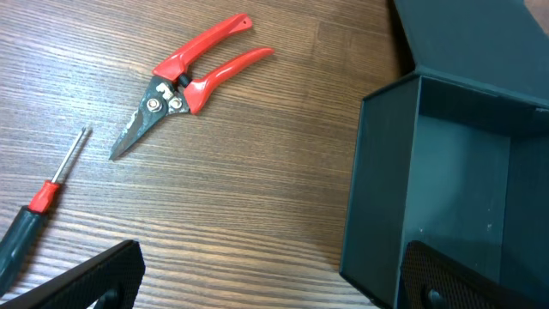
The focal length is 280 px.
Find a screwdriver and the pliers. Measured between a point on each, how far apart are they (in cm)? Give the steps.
Screwdriver: at (27, 223), depth ~ 20.9 cm
Pliers: at (165, 102), depth ~ 23.7 cm
Offset across the image ~ 13.5 cm
Depth offset = 23.7 - 20.9 = 2.8 cm
Straight-line distance = sqrt(offset across the image**2 + depth offset**2) = sqrt(13.5**2 + 2.8**2) = 13.8 cm
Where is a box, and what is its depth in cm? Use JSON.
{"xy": [450, 183], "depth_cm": 30.5}
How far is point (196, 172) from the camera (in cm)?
25.1
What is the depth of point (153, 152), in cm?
24.4
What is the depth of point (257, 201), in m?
0.261
